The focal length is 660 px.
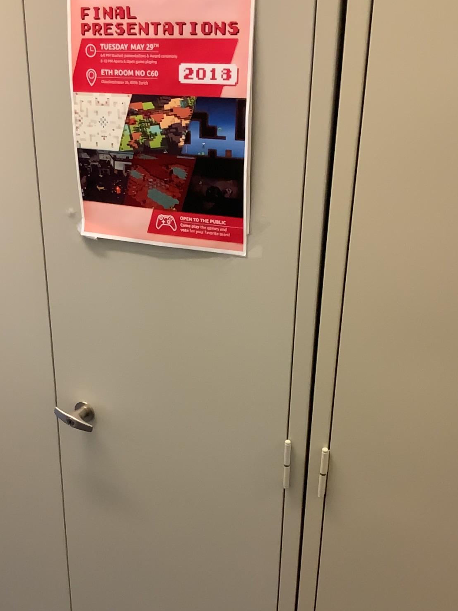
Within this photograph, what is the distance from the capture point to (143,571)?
1.32 meters

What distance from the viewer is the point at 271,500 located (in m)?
1.14

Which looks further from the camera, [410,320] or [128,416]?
[128,416]

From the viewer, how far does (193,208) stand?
102 centimetres

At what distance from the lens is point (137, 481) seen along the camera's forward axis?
1.25 metres

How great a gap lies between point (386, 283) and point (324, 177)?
0.17 meters

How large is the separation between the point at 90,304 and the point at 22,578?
2.40 ft

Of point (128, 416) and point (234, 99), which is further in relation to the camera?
point (128, 416)

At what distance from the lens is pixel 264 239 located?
39.4 inches

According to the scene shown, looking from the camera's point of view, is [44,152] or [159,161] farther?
[44,152]

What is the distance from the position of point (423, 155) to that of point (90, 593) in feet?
3.65

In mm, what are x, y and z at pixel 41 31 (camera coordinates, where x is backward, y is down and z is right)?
(-1039, -428, -293)

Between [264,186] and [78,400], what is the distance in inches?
21.9

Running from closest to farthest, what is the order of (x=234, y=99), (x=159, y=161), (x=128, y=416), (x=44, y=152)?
(x=234, y=99), (x=159, y=161), (x=44, y=152), (x=128, y=416)

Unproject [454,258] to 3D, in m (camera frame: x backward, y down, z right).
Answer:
(-0.90, -0.06, 0.30)

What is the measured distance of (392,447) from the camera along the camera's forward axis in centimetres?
102

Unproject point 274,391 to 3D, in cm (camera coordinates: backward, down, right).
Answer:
(-107, 14, 7)

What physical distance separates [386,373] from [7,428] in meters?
0.80

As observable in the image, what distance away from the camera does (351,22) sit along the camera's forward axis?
0.86m

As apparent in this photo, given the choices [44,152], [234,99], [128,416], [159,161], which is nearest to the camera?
[234,99]

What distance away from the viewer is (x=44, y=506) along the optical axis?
1.38 metres

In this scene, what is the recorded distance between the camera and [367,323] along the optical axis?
0.98 metres

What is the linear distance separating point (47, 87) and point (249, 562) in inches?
35.2
